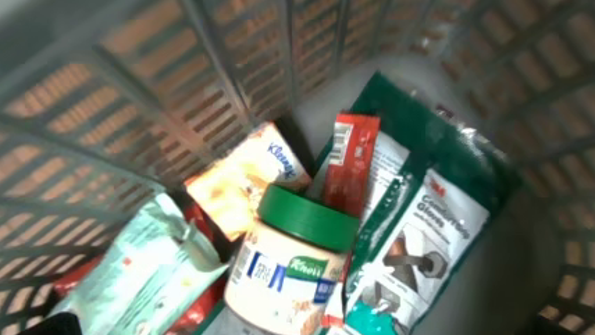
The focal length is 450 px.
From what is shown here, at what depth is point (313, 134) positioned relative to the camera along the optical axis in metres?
0.348

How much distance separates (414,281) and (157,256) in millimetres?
177

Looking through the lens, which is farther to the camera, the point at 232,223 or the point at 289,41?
the point at 232,223

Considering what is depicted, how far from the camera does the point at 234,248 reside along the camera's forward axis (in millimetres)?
320

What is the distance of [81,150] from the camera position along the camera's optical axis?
0.635 ft

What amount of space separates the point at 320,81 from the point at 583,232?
0.210 meters

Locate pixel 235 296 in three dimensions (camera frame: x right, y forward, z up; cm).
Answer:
(-3.8, 27.2, -7.9)

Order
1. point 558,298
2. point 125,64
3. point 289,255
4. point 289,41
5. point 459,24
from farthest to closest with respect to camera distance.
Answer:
point 558,298 > point 459,24 > point 289,255 > point 289,41 > point 125,64

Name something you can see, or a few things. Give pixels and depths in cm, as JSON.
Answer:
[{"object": "red stick pack", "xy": [351, 152], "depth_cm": 33.2}, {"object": "pale green bag", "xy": [134, 293], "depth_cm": 28.8}, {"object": "green lid", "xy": [309, 218], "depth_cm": 26.3}, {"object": "orange packet", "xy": [243, 181], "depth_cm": 31.6}, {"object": "green-and-white packet", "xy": [417, 237], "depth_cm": 32.5}]

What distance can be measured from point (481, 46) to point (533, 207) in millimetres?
134

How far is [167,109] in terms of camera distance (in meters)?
0.214

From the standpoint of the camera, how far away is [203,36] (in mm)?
182

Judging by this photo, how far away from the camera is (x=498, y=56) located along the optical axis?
0.283m

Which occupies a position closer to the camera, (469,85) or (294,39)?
(294,39)

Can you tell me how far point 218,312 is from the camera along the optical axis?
0.981ft

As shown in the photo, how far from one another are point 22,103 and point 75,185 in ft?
0.254

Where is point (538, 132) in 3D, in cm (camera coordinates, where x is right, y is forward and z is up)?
(15.8, 29.6, 2.3)

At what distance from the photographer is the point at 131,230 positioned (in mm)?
304
